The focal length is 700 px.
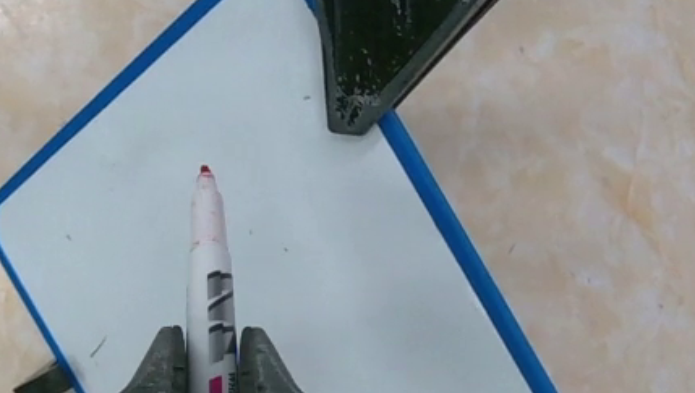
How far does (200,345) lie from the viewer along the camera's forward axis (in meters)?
0.124

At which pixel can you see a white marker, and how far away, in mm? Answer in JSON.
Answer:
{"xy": [209, 257], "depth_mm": 149}

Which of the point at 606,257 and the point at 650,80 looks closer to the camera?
the point at 606,257

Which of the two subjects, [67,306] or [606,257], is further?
[606,257]

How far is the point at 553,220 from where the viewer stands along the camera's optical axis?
1.517ft

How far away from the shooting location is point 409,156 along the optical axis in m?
0.227

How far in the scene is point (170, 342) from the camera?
0.123 metres

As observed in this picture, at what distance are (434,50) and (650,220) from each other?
13.41 inches

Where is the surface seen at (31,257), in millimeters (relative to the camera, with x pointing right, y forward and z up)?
(-144, 302, -28)

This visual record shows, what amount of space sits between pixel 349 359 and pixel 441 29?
4.93 inches

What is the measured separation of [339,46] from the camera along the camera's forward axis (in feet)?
0.685

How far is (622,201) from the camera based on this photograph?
0.483 metres

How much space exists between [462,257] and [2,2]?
0.956ft

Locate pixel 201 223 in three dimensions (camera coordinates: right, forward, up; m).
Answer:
(-0.034, 0.158, -0.006)

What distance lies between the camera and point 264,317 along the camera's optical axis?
26.7 cm

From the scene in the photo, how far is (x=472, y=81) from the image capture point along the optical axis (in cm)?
46.0

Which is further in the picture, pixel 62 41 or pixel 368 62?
pixel 62 41

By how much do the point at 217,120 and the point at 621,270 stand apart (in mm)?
324
